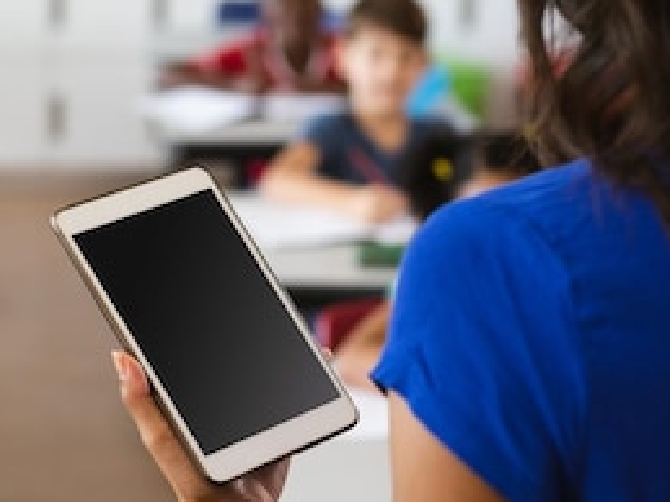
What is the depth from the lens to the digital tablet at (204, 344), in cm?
130.7
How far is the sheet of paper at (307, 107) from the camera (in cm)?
482.0
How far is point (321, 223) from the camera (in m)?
3.697
